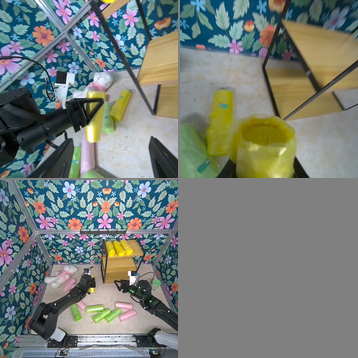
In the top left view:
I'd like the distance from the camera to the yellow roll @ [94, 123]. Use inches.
about 10.2 inches
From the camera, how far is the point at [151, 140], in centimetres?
about 8.4 centimetres
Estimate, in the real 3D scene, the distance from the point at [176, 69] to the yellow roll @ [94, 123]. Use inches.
about 8.9 inches
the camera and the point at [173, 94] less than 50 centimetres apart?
yes
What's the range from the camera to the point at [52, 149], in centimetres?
about 65.2 centimetres
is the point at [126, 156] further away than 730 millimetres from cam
no
